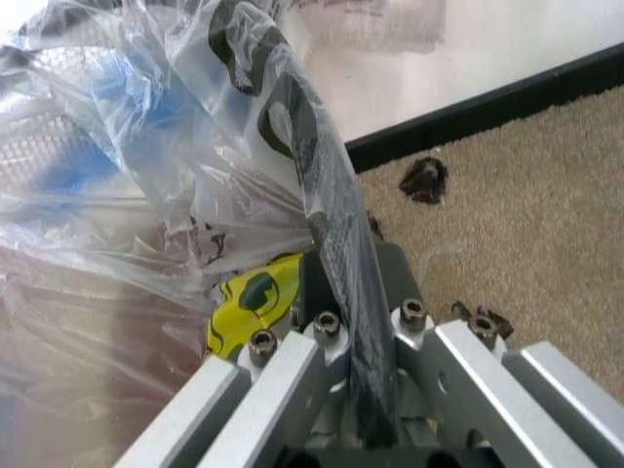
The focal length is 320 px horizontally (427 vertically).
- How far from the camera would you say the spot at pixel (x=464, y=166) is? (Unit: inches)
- About 17.8 in.
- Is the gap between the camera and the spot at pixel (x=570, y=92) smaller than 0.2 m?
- no
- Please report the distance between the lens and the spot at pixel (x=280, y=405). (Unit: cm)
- It's about 6.6 cm away.
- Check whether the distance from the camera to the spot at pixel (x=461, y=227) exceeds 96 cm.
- no
